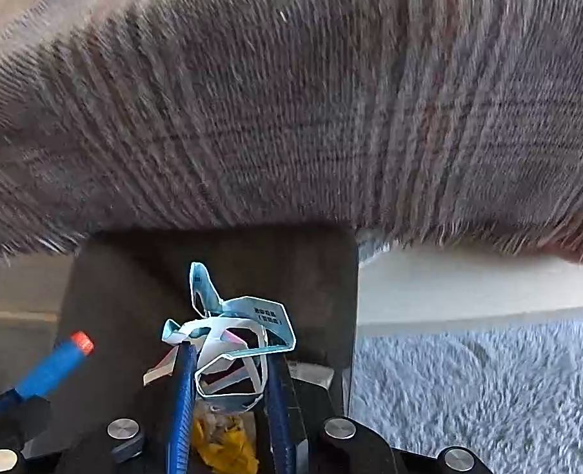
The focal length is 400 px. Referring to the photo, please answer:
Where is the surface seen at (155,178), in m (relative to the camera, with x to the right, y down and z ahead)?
(-0.067, -0.030, 0.189)

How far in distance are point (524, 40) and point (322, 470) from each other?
0.471 ft

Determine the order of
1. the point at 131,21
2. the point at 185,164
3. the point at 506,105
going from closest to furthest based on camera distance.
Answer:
the point at 131,21 < the point at 506,105 < the point at 185,164

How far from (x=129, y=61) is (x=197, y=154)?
5.6 cm

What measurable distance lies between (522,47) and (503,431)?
386mm

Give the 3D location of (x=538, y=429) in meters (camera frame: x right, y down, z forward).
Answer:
(0.283, 0.200, 0.337)

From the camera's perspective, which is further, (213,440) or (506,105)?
(213,440)

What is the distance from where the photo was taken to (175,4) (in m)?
0.111

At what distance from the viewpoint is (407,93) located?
0.449 feet

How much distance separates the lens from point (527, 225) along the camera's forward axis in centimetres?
21.0

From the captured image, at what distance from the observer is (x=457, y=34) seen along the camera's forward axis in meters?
0.111

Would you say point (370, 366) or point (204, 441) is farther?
point (370, 366)

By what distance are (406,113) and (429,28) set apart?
0.129 ft

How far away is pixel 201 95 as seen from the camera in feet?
0.460

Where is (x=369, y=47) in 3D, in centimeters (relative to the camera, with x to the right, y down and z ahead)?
(2.8, -6.3, 12.0)

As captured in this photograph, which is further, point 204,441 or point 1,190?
point 204,441

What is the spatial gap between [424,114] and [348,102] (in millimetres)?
32

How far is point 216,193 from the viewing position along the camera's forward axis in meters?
0.201

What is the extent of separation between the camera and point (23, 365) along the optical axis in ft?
1.486

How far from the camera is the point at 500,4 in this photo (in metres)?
0.101

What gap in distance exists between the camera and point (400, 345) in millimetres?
418

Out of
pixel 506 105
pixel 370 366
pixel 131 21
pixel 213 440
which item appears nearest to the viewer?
pixel 131 21

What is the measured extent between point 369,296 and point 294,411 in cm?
31.9
